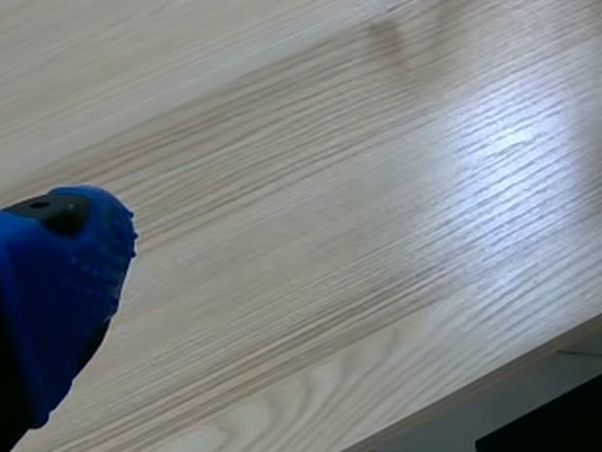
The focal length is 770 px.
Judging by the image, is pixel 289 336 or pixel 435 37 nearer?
pixel 289 336

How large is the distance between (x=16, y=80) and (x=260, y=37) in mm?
141

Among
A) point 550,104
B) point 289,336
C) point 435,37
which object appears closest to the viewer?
point 289,336

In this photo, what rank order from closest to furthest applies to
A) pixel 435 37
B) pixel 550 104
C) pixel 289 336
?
pixel 289 336 → pixel 550 104 → pixel 435 37

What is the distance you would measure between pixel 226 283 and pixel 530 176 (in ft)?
0.46

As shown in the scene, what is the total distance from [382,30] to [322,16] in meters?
0.04

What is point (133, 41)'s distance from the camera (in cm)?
43.4

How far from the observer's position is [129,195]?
37.7 centimetres

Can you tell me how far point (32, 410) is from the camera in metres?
0.10

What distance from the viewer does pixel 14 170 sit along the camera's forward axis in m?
0.40

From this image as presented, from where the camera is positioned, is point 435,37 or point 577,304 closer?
point 577,304

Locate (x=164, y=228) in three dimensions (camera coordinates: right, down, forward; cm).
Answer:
(-6.3, 0.1, 36.1)

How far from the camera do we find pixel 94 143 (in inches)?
15.73

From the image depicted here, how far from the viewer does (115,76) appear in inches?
16.60

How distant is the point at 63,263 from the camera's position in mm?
96

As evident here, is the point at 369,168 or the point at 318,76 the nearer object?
the point at 369,168

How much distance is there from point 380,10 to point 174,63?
115 millimetres

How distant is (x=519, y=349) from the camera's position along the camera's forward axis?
0.962ft

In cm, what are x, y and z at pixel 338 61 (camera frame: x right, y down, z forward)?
(1.9, -8.5, 39.2)

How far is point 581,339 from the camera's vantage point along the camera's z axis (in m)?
0.30

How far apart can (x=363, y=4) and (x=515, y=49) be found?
8.9 cm

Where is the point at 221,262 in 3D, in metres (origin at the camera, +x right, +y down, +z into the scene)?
(-0.035, 0.016, 0.345)
